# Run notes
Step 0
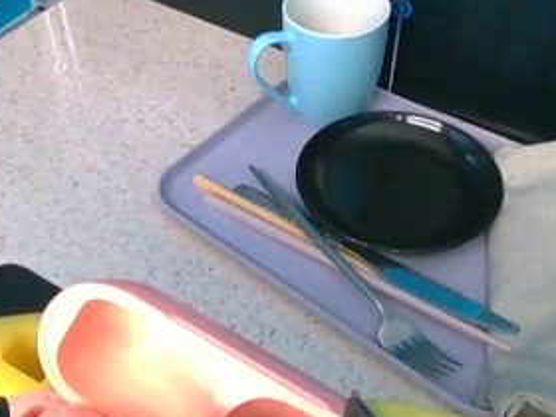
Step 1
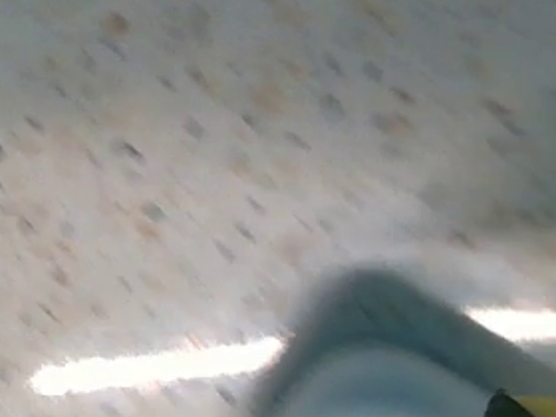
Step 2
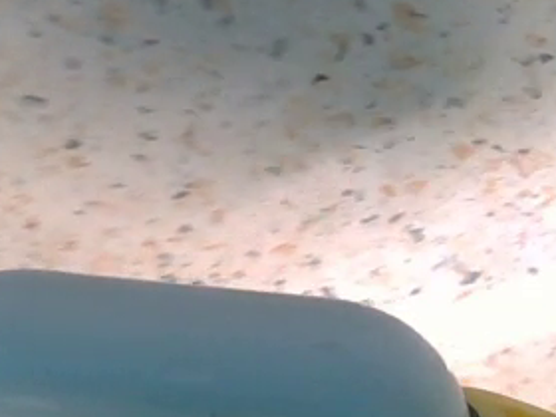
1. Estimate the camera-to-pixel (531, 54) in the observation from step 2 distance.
Approx. 11.8 cm
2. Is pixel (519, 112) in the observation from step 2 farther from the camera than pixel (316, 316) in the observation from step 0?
No
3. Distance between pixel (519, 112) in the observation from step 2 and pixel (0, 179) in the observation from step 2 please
Approx. 9.3 cm
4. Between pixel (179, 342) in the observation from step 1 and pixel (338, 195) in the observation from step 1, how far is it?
Approx. 3.7 cm
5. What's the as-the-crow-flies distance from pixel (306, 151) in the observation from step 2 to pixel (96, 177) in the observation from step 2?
Approx. 3.9 cm
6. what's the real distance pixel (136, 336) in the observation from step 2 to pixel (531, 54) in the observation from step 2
Approx. 7.6 cm
